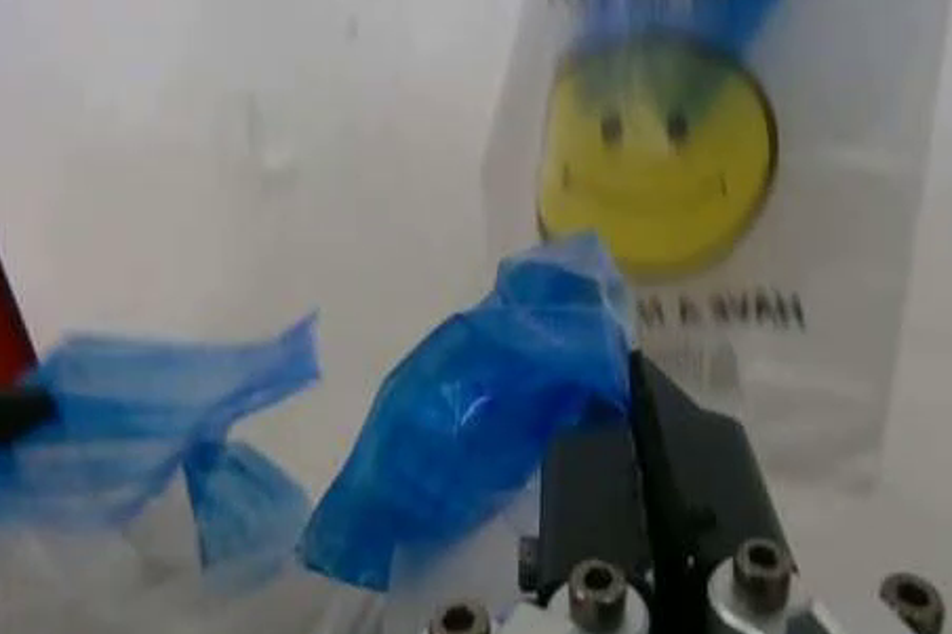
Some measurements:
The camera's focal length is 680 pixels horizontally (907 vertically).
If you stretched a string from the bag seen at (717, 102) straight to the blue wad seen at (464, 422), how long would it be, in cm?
Estimated: 31.9 cm.
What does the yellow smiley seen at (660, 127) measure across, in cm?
That'd be about 14.0 cm.
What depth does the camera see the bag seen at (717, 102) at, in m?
About 0.395 m from the camera.
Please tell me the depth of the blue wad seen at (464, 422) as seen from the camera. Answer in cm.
It's 12.7 cm away.
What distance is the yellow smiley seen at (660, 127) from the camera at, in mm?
That's 403 mm.
